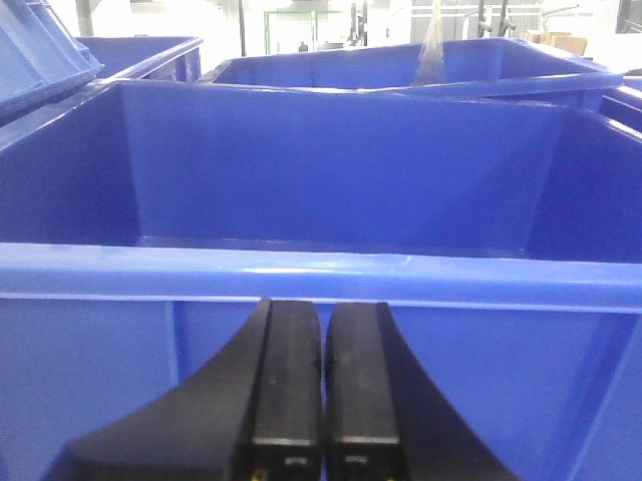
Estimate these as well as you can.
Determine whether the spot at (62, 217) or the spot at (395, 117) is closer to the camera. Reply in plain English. Out of the spot at (62, 217) and the spot at (395, 117), closest to the camera is the spot at (62, 217).
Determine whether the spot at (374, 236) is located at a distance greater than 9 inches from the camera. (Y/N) Y
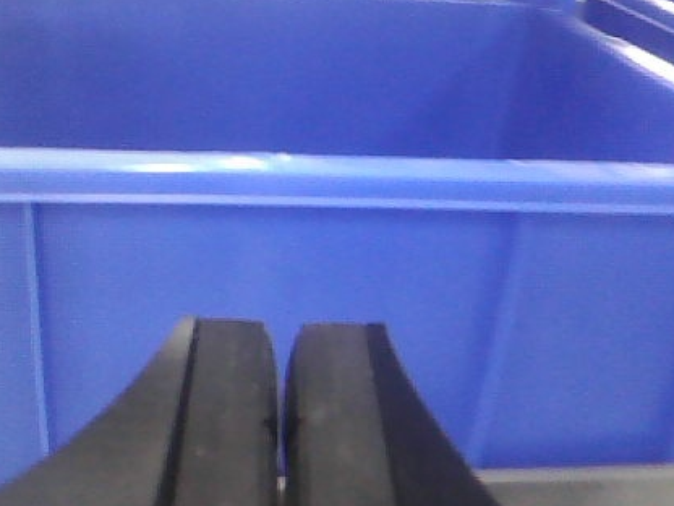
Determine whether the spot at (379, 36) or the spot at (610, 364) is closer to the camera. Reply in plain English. Out of the spot at (379, 36) and the spot at (610, 364), closest to the camera is the spot at (610, 364).
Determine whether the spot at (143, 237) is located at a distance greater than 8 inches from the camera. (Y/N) Y
